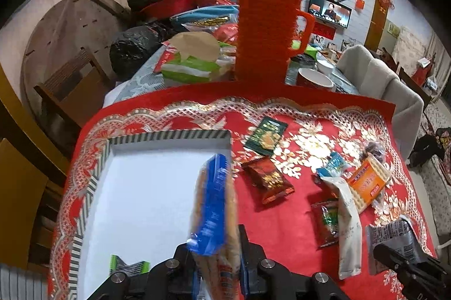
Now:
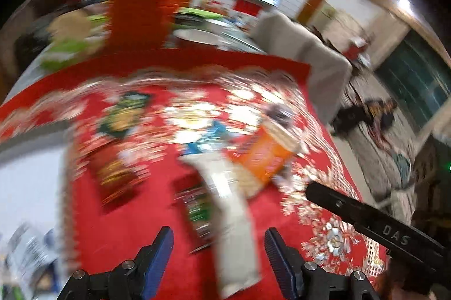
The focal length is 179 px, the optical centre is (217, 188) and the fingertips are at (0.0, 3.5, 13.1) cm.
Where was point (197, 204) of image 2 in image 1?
[327, 213]
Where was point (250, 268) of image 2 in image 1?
[358, 262]
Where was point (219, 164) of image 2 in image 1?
[344, 186]
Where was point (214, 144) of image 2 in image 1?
[336, 171]
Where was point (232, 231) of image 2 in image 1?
[353, 232]
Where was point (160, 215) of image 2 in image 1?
[300, 219]
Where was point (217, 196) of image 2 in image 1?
[345, 208]
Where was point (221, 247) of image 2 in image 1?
[345, 243]
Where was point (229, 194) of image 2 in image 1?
[351, 207]
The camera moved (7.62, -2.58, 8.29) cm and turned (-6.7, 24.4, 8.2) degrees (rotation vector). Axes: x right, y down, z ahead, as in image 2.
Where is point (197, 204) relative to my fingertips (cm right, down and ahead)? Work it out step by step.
Same point in image 1: (327, 213)
Lens distortion: too large to triangulate
Depth by eye: about 18.3 cm
Right of the camera = (x - centre x) * depth / focal length = (197 - 217) * 18.3 / 179 = -2.0 cm
Down from the camera = (y - centre y) * depth / focal length = (204 - 188) * 18.3 / 179 = 1.6 cm
Offset = (right, down, depth) - fingertips = (-2.0, 1.6, 18.3) - (0.0, 3.5, 13.1) = (-2.0, -1.9, 5.2) cm
Between the fingers? no
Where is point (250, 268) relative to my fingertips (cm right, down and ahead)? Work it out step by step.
Same point in image 1: (358, 262)
Lens distortion: too large to triangulate
Depth by eye: about 15.9 cm
Right of the camera: about 3.1 cm
Down from the camera: about 7.7 cm
Offset = (right, down, depth) - fingertips = (3.1, 7.7, 15.9) - (0.0, 3.5, 13.1) = (3.1, 4.2, 2.8) cm
Between the fingers? no
